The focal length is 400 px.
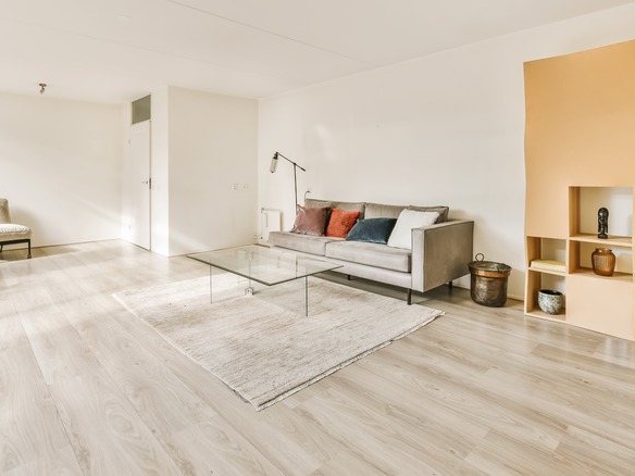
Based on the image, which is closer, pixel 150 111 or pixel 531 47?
pixel 531 47

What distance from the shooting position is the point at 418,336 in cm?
302

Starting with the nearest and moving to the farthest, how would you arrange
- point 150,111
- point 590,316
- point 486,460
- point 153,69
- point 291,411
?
point 486,460
point 291,411
point 590,316
point 153,69
point 150,111

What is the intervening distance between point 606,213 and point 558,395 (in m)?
1.70

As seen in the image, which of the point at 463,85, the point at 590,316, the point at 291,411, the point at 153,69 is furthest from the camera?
the point at 153,69

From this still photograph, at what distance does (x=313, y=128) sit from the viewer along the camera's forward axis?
578 centimetres

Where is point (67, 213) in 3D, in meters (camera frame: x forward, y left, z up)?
(6.88, 4.29, 0.42)

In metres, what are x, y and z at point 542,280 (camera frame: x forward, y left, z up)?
(3.70, -2.04, -0.39)

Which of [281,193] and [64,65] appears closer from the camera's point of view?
[64,65]

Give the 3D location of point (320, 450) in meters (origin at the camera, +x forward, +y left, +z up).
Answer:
(1.74, -0.01, -0.91)

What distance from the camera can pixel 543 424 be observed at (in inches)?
76.3

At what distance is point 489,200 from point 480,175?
0.88ft

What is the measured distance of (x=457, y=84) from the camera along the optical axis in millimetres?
4169

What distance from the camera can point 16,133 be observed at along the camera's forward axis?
6.26 meters

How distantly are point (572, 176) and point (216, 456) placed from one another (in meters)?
3.18

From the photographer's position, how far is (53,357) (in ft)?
8.48

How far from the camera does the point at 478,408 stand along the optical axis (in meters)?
2.07

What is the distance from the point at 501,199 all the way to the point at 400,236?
1015mm

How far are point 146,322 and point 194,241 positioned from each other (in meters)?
3.02

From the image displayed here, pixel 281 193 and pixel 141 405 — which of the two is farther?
pixel 281 193

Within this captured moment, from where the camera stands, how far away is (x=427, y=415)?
78.9 inches

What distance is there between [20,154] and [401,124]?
19.4 feet

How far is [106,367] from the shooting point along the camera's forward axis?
2453 mm
